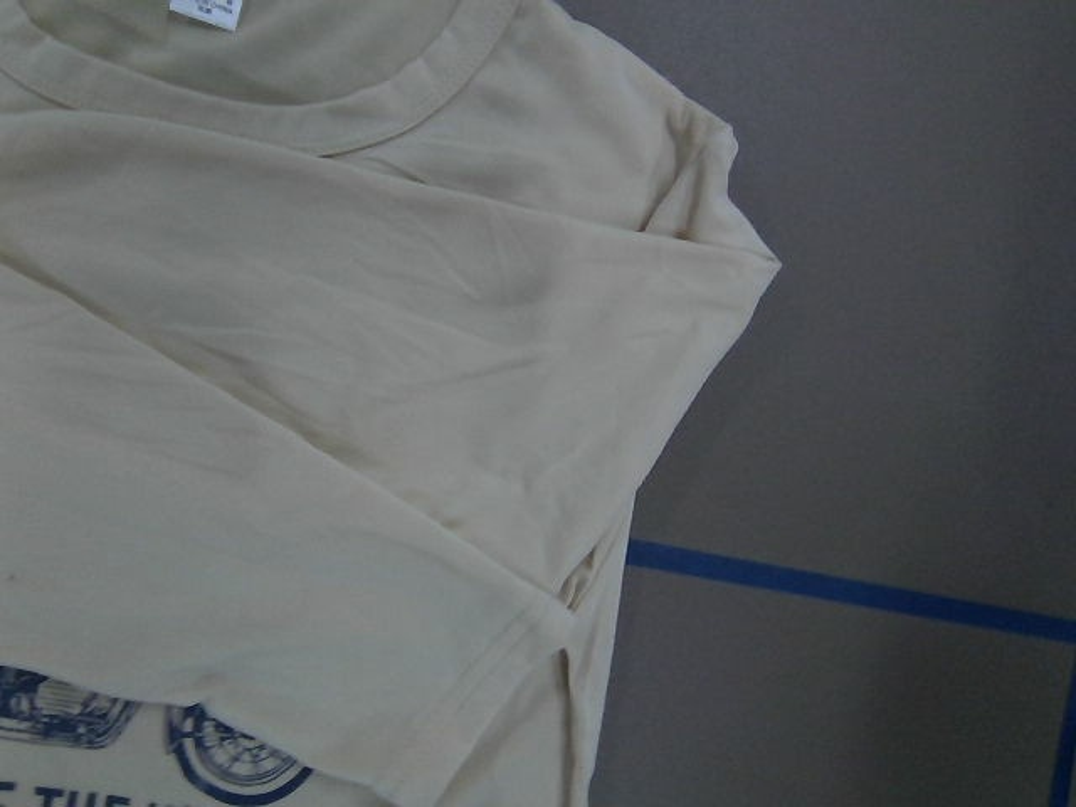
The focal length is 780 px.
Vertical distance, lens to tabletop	277 mm
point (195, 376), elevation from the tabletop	0 mm
